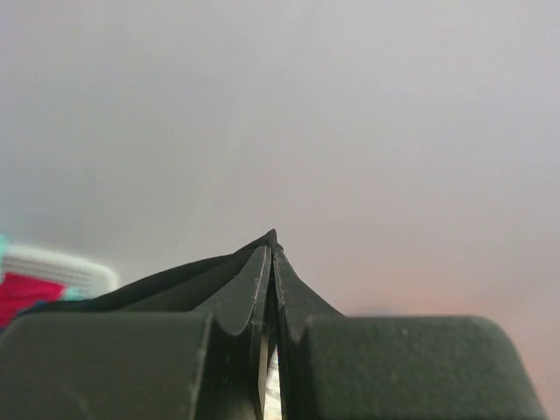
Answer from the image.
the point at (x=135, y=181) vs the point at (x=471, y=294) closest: point at (x=135, y=181)
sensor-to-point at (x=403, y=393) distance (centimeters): 2.9
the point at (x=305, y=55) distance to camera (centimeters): 42.5
